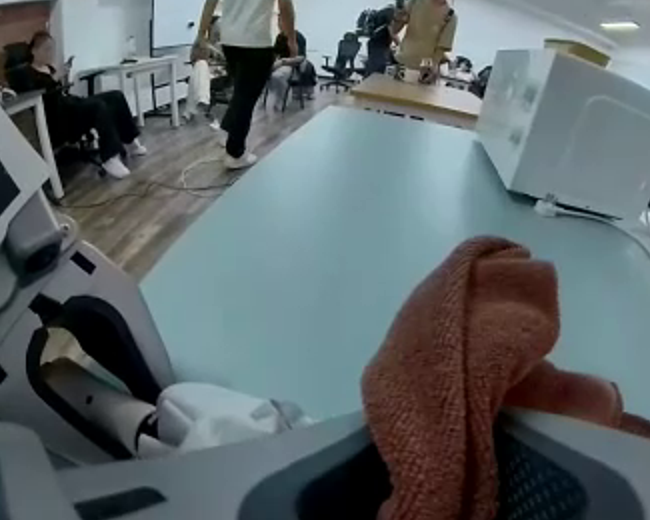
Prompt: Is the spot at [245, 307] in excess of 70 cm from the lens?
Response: No.

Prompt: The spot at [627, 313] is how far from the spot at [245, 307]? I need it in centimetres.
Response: 41.4 cm.

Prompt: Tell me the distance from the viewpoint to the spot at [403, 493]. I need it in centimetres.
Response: 6.7 cm.

